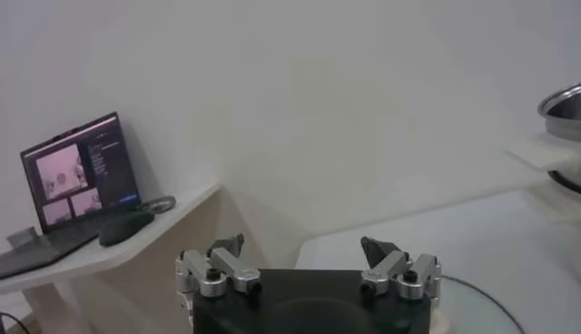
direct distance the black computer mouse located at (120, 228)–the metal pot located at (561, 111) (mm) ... 657
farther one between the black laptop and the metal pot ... black laptop
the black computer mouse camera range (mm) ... 516
